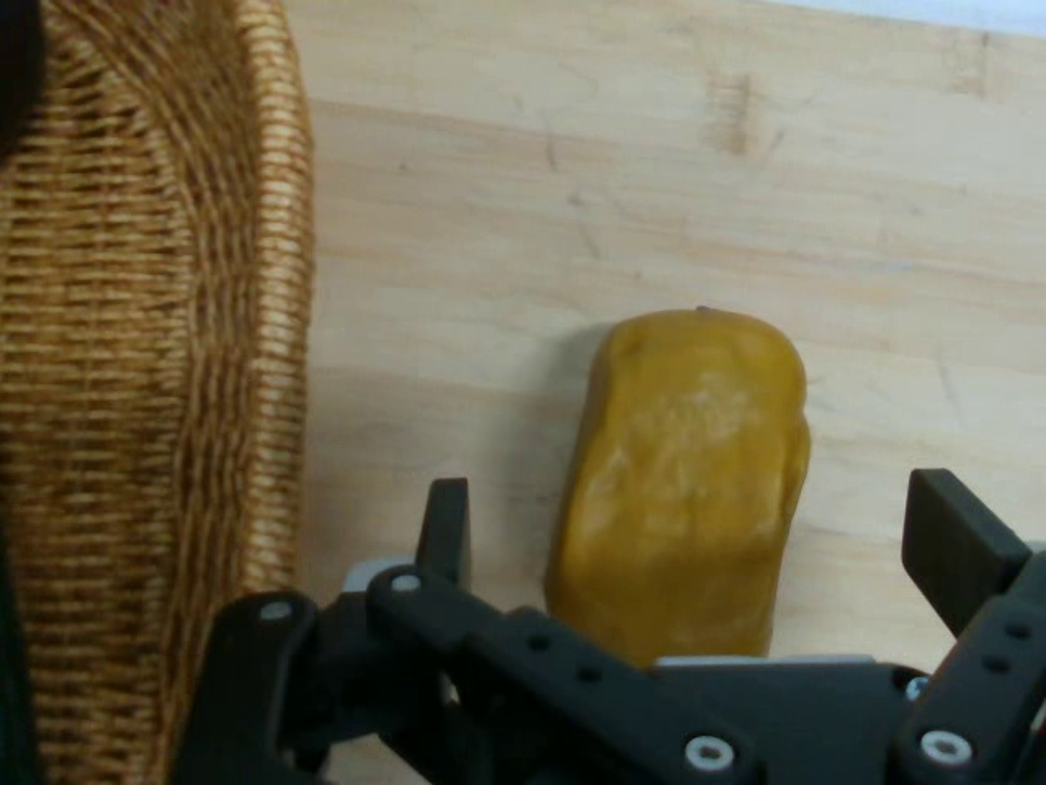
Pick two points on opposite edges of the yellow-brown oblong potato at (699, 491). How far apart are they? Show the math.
Real span: about 4.8 cm
Endpoints: (573, 464), (793, 512)
Span in pixels = sqrt((793 - 573)^2 + (512 - 464)^2) = 225 px
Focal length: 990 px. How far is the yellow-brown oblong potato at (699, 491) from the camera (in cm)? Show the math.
Depth = focal length * real span / span in pixels = 990 * 4.8 / 225 = 21.1 cm
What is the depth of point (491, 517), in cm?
25.8
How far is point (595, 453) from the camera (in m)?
0.214
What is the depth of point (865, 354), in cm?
26.3
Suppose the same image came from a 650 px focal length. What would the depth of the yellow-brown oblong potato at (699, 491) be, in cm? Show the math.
Depth = focal length * real span / span in pixels = 650 * 4.8 / 225 = 13.9 cm
